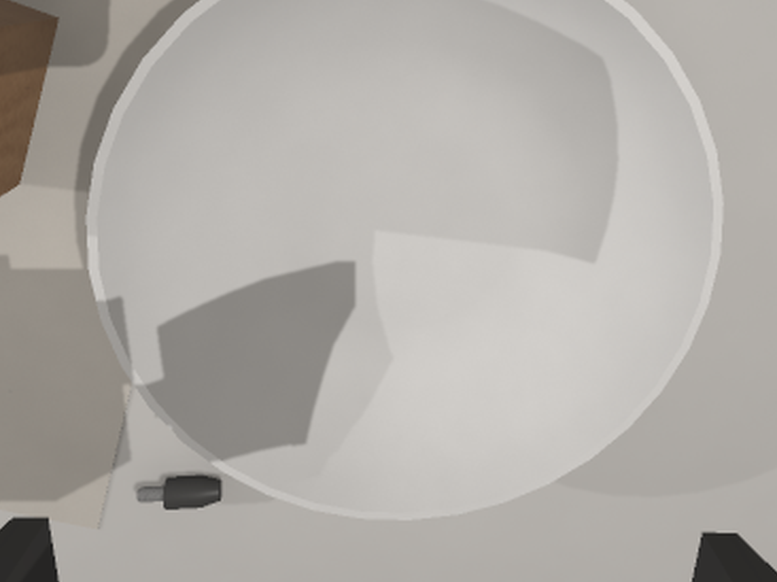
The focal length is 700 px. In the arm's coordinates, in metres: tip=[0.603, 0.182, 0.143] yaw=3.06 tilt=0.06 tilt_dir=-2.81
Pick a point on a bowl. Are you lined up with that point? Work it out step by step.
Bowl: pixel (404, 221)
Spot straight below the gripper: (358, 215)
Error right in the picture ≈ 0.015 m
Error up in the picture ≈ -0.002 m
Picture right, in the arm's axes = (cos(yaw), sin(yaw)) = (cos(3.06), sin(3.06)) = (-0.997, 0.082)
Picture up, in the arm's axes = (-sin(yaw), cos(yaw)) = (-0.082, -0.997)
Move = error right × picture right + error up × picture up = 0.015 × (-0.997, 0.082) + (-0.002) × (-0.082, -0.997) = (-0.015, 0.003) m
Goal = tip + move = (0.603, 0.182) + (-0.015, 0.003) = (0.588, 0.185) m
Length of the move = √((-0.015)² + 0.003²) = 0.015 m
Lined up (within 0.02 m)? 0.015 < 0.02, so yes
